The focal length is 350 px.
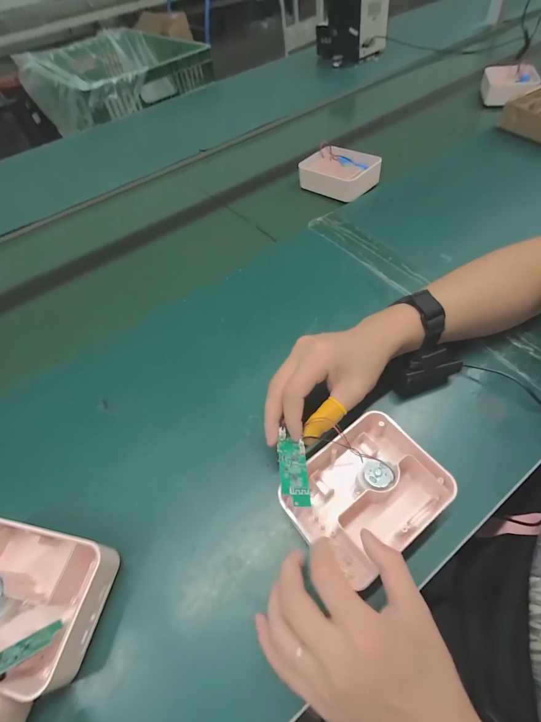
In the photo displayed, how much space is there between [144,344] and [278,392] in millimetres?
269

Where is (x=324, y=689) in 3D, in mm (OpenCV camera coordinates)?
(34, 202, 214)

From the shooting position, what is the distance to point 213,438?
511 mm

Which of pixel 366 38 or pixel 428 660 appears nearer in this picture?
pixel 428 660

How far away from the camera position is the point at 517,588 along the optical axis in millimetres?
377

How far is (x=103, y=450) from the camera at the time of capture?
47.7cm

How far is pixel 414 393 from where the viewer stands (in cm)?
38.5

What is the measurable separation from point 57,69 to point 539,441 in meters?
1.82

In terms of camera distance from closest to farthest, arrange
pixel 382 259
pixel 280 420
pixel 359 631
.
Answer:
pixel 359 631, pixel 280 420, pixel 382 259

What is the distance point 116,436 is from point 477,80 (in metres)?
1.18

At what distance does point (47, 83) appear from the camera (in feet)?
3.49

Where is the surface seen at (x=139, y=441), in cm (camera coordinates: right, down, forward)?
(-18.5, 11.4, 49.1)

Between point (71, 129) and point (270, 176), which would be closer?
point (270, 176)

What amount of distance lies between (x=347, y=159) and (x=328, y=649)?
0.69 meters

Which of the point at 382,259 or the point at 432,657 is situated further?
the point at 382,259

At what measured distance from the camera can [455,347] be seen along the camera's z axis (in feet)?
1.33

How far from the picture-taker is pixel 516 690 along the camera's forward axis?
1.077 ft

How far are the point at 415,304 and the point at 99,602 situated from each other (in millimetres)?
391

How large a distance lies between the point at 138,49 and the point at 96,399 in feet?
4.97

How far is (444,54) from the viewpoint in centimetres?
102.7

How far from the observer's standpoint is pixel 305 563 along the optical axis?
0.874 feet

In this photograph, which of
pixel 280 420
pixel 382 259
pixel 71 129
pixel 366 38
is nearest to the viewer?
pixel 280 420

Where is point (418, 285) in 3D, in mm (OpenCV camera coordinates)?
(203, -103, 474)
